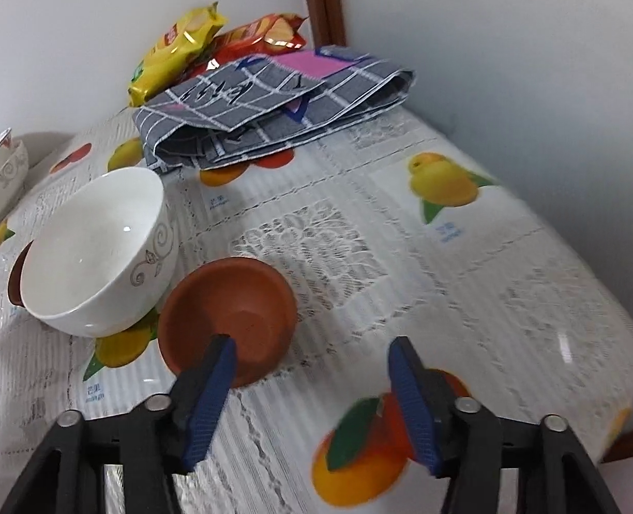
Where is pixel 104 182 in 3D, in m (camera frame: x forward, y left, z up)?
(0.196, 0.159, 0.056)

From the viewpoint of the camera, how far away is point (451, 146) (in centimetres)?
24.9

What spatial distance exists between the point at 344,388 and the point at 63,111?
0.64 m

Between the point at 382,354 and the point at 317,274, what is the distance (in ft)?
0.20

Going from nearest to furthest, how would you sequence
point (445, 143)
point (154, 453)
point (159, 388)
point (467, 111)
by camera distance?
point (154, 453) < point (159, 388) < point (445, 143) < point (467, 111)

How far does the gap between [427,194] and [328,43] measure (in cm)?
50.8

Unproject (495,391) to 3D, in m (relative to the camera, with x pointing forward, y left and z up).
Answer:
(0.129, -0.089, -0.066)

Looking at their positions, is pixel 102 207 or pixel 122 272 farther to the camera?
pixel 102 207

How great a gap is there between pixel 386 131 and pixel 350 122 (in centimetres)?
3.3

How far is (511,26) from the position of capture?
218 mm

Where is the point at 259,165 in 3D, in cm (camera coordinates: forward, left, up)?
(25.9, 4.8, 7.8)

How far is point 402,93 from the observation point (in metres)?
0.27

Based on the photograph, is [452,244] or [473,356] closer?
[473,356]

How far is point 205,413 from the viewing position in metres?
0.08

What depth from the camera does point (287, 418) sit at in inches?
5.56

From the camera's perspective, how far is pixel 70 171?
33.9 cm

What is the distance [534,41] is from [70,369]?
1.608 ft

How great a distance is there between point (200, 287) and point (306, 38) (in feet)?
1.91

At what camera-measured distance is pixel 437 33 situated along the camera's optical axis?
322 mm

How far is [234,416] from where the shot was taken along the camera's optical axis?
144 millimetres

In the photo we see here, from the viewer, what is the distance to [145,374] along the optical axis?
0.16 m

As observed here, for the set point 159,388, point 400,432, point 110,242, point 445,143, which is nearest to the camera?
point 400,432

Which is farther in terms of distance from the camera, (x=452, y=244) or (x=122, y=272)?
(x=452, y=244)
